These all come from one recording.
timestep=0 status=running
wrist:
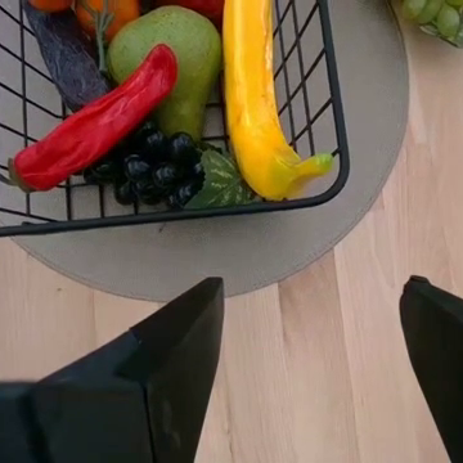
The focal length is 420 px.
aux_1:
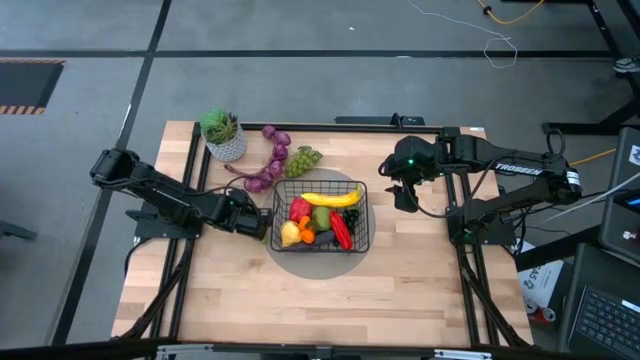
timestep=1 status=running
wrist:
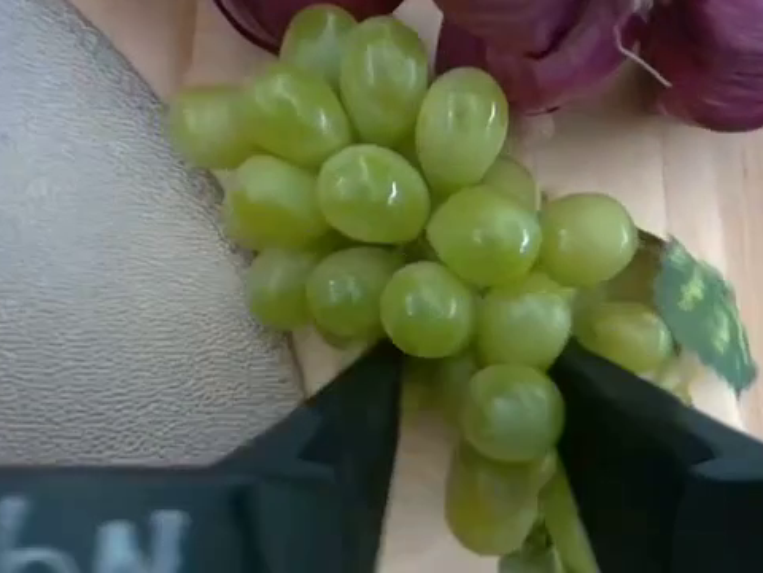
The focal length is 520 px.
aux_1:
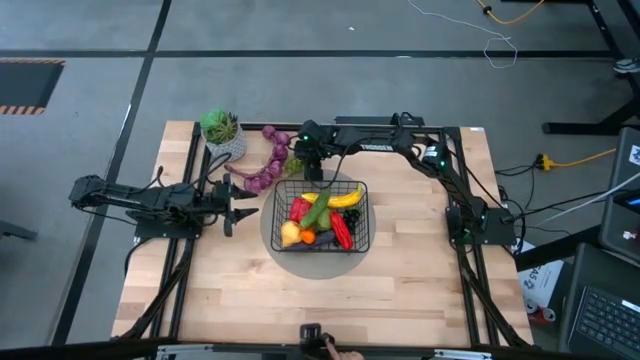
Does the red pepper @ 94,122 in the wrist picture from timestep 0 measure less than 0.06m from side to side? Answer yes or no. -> Yes
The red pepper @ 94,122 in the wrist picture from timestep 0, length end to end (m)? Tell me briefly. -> Looks like 0.128m.
